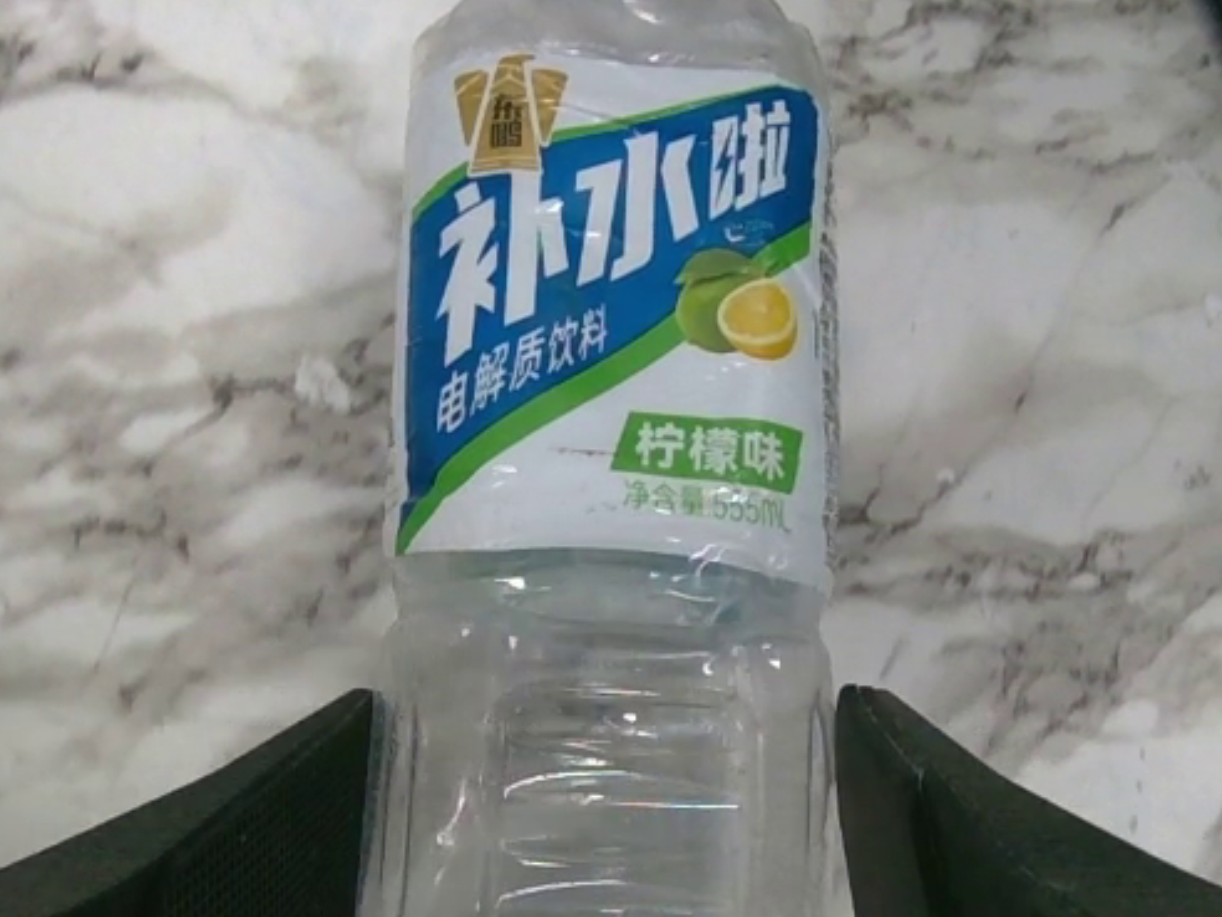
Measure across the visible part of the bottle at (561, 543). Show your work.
Real size ~ 5.7 cm
Endpoints: (388, 537), (827, 554)
Size in pixels = sqrt((827 - 388)**2 + (554 - 537)**2) = 439 px
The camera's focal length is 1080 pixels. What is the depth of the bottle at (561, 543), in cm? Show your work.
Depth = focal length * real size / size in pixels = 1080 * 5.7 / 439 = 14.0 cm
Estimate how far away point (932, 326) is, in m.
0.223
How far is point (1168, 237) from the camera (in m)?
0.240
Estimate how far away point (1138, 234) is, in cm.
23.8
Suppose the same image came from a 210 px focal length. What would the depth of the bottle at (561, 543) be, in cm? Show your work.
Depth = focal length * real size / size in pixels = 210 * 5.7 / 439 = 2.7 cm
